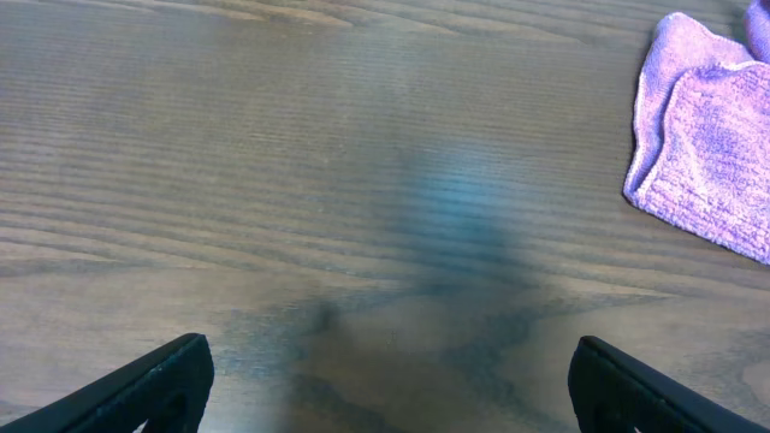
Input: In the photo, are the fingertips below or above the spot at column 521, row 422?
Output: above
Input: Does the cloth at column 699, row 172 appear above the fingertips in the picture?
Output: yes
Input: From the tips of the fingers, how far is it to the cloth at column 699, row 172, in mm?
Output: 227
